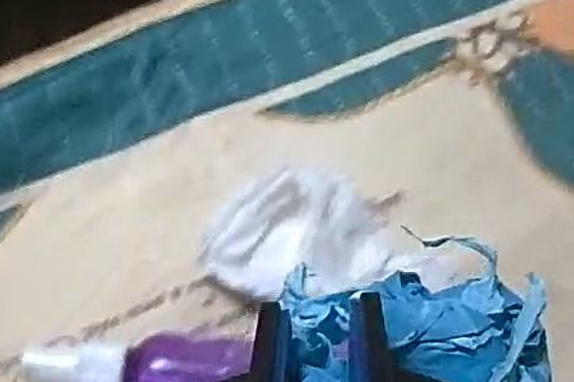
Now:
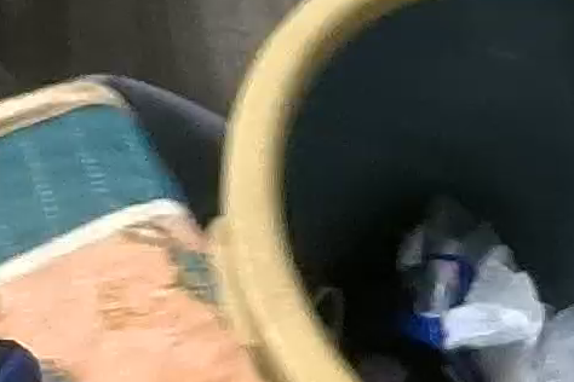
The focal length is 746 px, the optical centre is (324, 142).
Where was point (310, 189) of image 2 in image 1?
out of view
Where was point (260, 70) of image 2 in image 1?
out of view
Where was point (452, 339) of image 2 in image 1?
out of view
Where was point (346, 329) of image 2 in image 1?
out of view
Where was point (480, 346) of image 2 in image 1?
out of view
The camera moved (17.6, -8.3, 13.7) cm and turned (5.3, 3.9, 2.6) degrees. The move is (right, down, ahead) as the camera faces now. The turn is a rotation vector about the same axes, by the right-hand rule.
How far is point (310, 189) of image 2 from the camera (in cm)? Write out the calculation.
Same point in image 1: out of view, so can't triangulate
Estimated depth ~ 30.2 cm
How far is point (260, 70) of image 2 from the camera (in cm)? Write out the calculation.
Same point in image 1: out of view, so can't triangulate
Estimated depth ~ 24.9 cm
